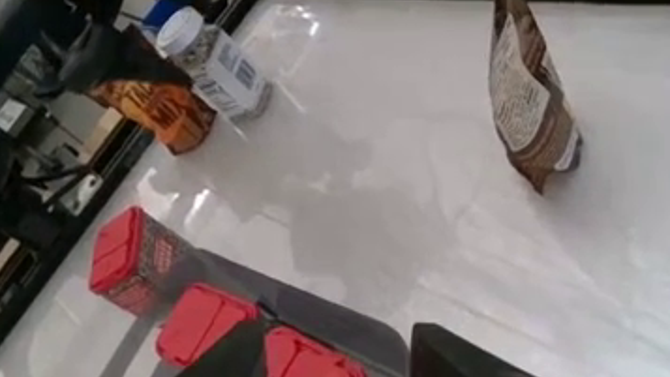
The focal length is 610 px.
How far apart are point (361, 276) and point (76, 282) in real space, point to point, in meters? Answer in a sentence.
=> Between point (361, 276) and point (76, 282), the distance is 0.358 m.
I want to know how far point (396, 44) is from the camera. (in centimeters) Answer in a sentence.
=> In camera coordinates, point (396, 44) has a depth of 52.2 cm.
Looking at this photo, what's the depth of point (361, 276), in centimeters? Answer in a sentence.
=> The estimated depth of point (361, 276) from the camera is 39.9 cm.
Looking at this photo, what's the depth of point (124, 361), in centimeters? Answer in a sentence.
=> Along the camera's viewing axis, point (124, 361) is 35.6 cm out.
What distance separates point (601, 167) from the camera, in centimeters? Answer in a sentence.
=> The z-distance from the camera to point (601, 167) is 35.0 cm.
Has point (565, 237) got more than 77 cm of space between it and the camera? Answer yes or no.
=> no
